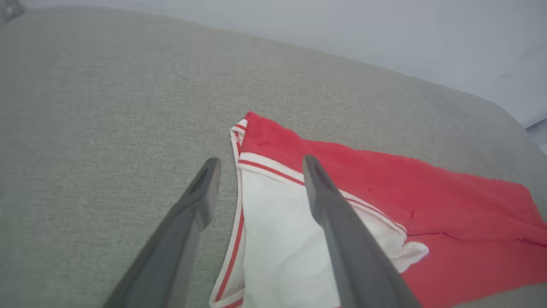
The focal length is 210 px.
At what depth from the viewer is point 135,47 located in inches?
10.90

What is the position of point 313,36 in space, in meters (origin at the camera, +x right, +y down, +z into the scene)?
(0.107, -0.285, 0.541)

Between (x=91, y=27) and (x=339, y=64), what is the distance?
1.290ft

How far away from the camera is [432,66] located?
62.6 centimetres

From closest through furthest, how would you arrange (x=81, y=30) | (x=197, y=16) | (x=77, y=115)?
(x=77, y=115) → (x=81, y=30) → (x=197, y=16)

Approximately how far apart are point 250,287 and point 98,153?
17.5 cm

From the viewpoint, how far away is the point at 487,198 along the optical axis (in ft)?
0.841

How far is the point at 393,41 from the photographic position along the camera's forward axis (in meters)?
0.558

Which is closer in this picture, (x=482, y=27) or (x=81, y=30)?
(x=81, y=30)

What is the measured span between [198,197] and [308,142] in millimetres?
184

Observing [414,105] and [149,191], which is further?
[414,105]

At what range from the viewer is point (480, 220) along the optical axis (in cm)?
23.5

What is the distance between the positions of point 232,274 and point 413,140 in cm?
30.2

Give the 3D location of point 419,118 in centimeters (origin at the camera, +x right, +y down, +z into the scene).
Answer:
(24.6, -4.6, 34.5)

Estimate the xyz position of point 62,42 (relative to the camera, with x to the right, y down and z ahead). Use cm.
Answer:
(-26.8, -13.2, 25.3)

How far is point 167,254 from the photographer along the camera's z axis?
0.059 metres

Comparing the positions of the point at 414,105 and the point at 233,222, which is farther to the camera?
the point at 414,105

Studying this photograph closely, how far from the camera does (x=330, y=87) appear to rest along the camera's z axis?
330 millimetres

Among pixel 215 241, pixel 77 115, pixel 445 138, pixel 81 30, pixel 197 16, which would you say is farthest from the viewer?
pixel 197 16

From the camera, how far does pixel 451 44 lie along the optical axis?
1.869 feet

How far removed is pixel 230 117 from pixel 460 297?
0.986 ft

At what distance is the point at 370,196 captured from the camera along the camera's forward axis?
0.230 metres

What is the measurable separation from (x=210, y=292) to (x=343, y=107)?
27.1 cm
